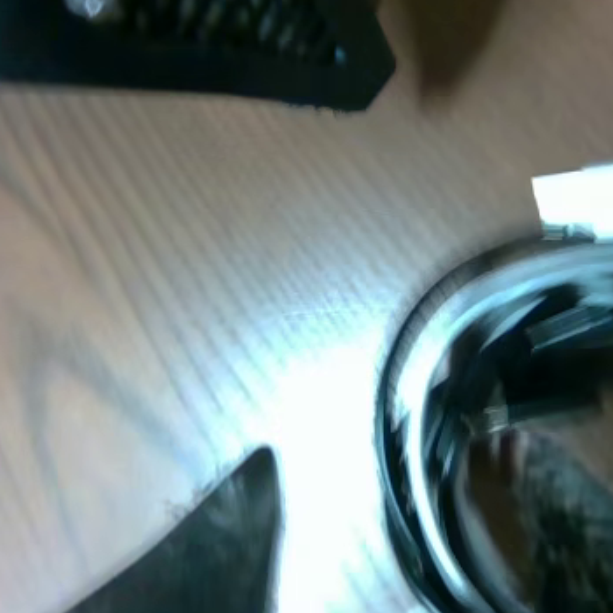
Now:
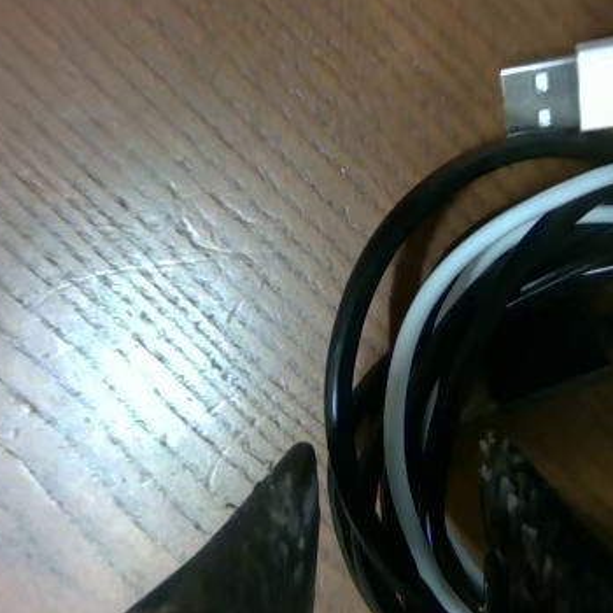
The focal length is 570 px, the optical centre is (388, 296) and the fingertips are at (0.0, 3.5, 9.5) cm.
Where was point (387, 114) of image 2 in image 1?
[491, 217]
